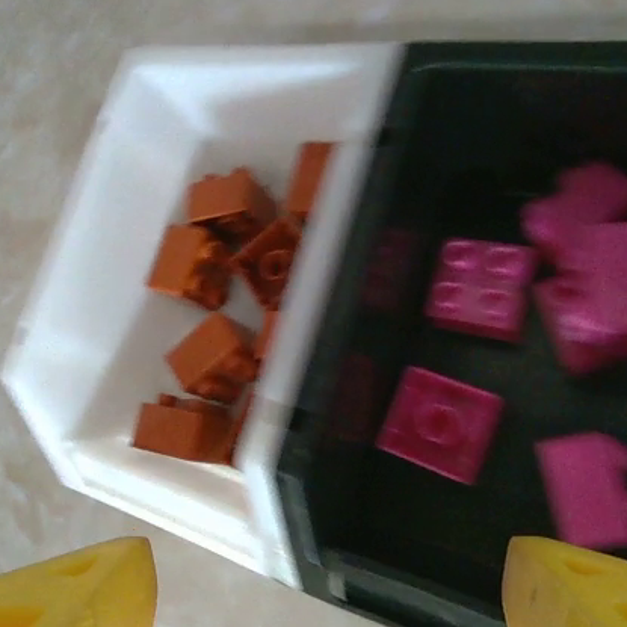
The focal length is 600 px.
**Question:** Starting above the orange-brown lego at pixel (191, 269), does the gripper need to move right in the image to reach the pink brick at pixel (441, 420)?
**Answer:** yes

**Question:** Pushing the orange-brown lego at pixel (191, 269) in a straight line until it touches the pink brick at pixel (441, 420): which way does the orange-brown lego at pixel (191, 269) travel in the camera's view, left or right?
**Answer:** right

